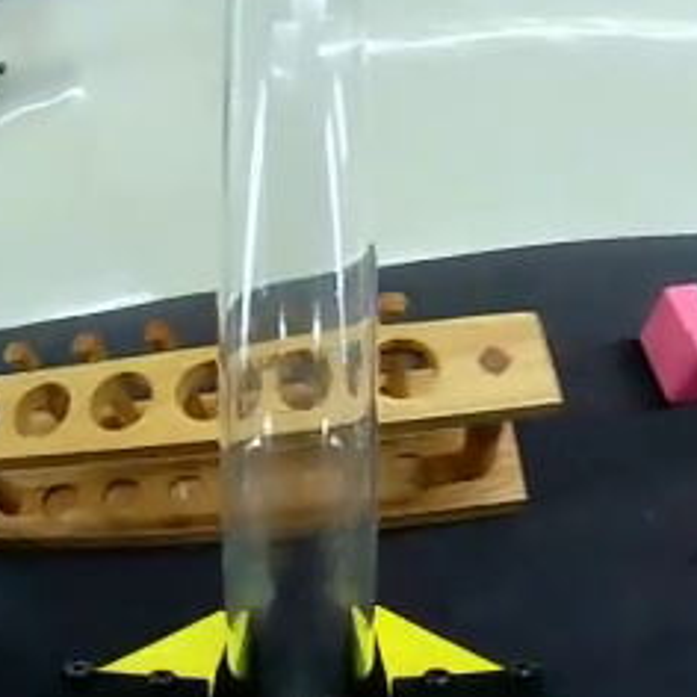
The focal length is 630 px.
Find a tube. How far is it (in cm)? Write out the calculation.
Pixel: (302, 255)
Edge pixels: (222, 497), (376, 497)
Span in pixels = 376 - 222 = 154 px
Physical span ≈ 2.5 cm
Depth = focal length × physical span / span in pixels = 630 × 2.5 / 154 = 10.2 cm
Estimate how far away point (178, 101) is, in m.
2.02
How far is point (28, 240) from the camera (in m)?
1.67
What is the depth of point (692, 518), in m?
0.23
